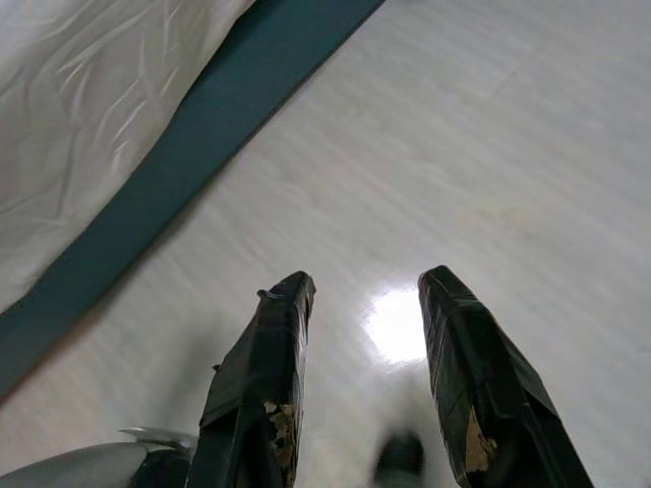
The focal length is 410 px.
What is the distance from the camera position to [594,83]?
77.2 centimetres

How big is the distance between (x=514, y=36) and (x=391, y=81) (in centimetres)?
26.1

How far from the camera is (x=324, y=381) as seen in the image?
2.139 ft

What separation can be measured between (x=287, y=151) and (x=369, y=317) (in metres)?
0.367

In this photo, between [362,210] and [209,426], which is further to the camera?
[362,210]

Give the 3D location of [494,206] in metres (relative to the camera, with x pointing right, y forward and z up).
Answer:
(0.281, 0.691, 0.053)

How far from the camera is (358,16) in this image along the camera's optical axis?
0.855 metres

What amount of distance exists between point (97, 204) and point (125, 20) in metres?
0.245

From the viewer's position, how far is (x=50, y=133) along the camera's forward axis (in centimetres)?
47.4

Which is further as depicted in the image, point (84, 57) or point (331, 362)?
point (331, 362)

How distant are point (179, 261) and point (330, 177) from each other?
1.105 feet

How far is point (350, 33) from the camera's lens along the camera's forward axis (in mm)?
867

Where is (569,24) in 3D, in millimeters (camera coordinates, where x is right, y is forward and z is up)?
(480, 815, 425)

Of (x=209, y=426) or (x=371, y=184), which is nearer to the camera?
(x=209, y=426)

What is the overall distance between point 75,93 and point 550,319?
2.312 feet

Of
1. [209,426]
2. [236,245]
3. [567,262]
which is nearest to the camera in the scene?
[209,426]

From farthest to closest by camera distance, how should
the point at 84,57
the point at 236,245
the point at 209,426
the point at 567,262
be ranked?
the point at 236,245 > the point at 567,262 > the point at 84,57 > the point at 209,426

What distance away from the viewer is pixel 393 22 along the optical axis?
0.864 m

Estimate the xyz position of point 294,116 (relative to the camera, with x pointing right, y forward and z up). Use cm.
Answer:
(-6.7, 84.0, 25.0)

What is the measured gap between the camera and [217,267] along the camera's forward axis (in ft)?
2.555

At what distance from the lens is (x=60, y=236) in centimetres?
55.8

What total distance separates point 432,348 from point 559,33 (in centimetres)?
94.8

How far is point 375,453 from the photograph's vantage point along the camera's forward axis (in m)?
0.604
